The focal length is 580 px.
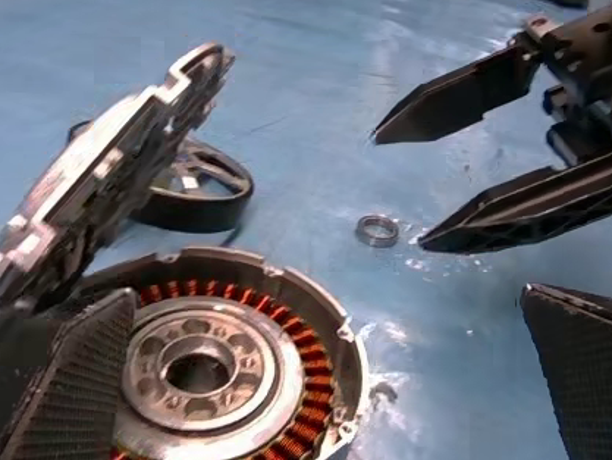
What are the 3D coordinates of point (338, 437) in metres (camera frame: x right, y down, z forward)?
(0.008, 0.053, 0.147)

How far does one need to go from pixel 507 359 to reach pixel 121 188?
154 mm

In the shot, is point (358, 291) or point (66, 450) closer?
point (66, 450)

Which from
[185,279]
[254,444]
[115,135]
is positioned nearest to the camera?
[115,135]

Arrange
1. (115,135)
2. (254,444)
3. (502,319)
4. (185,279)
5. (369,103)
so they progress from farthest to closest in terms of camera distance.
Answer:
(369,103), (502,319), (185,279), (254,444), (115,135)

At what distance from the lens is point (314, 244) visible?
0.867 ft

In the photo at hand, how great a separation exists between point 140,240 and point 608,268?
0.723ft

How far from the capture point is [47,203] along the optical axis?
0.336ft

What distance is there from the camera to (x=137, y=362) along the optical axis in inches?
6.07

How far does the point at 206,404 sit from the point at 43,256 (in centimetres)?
6.3

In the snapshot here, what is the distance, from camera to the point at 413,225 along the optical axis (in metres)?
0.287

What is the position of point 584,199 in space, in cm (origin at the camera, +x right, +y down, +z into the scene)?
(9.4, -1.0, 19.9)

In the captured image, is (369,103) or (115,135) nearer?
(115,135)

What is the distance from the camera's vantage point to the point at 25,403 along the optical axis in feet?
0.209

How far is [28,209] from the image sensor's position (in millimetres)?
102

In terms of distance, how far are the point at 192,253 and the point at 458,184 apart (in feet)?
0.616

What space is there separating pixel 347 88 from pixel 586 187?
0.252 m

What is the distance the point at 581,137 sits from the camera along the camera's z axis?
0.220 meters

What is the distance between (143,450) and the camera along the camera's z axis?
134 millimetres

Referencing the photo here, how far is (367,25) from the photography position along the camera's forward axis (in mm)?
568

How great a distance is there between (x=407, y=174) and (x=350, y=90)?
0.394 ft

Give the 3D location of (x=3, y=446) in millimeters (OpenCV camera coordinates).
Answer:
(-32, 23, 59)

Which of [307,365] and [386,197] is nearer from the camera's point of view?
[307,365]
